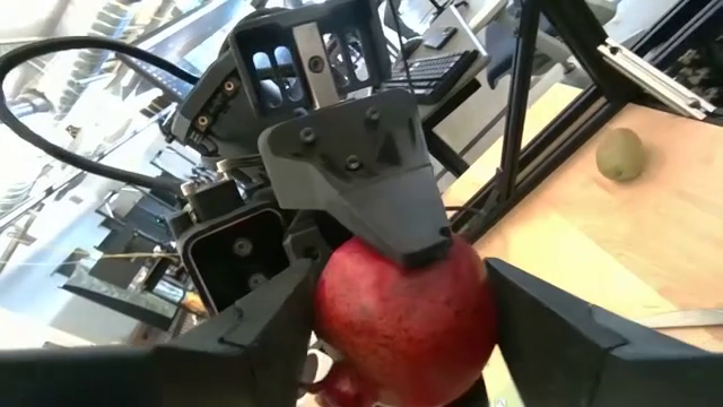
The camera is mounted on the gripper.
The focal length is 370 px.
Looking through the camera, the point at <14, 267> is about 399 centimeters away.
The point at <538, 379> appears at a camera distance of 8 centimeters.
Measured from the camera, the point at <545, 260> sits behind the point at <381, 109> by 37 centimeters.
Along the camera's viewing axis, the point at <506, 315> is 9 centimeters out.
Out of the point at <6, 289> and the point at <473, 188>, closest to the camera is the point at <473, 188>.
